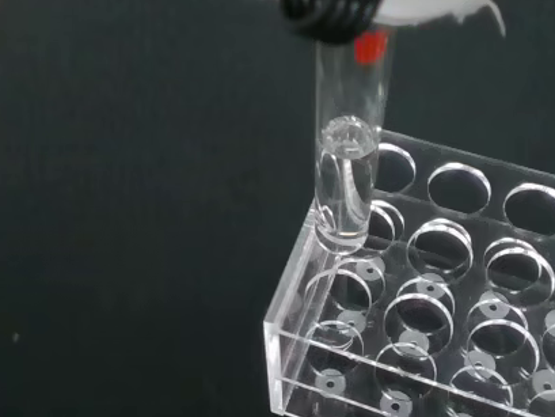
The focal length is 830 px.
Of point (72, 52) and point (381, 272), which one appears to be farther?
point (72, 52)

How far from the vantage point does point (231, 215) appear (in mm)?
341

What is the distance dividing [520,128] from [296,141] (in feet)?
0.321

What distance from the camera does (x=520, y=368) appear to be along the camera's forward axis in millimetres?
300

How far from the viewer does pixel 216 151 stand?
0.358 m

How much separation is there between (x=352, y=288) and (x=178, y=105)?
0.120 m

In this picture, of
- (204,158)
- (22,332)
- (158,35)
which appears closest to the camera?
(22,332)

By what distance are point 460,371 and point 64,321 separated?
14.8cm

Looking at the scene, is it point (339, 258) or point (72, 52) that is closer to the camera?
point (339, 258)

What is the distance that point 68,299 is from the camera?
12.62 inches

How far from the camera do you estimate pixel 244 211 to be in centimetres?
34.1

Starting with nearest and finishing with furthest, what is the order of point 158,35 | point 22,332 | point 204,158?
1. point 22,332
2. point 204,158
3. point 158,35

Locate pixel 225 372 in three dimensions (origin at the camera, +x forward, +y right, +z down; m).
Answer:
(0.304, -0.019, 0.060)

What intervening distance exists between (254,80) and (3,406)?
0.177 metres

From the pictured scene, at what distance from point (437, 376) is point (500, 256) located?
0.057 m

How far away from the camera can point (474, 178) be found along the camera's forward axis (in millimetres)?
344

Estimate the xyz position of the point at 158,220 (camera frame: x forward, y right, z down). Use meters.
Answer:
(0.340, -0.049, 0.005)

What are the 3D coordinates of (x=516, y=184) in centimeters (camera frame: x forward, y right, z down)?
(34.2, 9.8, -1.0)

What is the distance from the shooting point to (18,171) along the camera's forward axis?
1.162 ft

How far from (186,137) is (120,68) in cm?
5.3

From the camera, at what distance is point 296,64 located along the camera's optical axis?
1.265 feet

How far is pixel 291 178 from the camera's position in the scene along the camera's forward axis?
35.0 centimetres

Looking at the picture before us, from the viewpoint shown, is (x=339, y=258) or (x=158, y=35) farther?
(x=158, y=35)
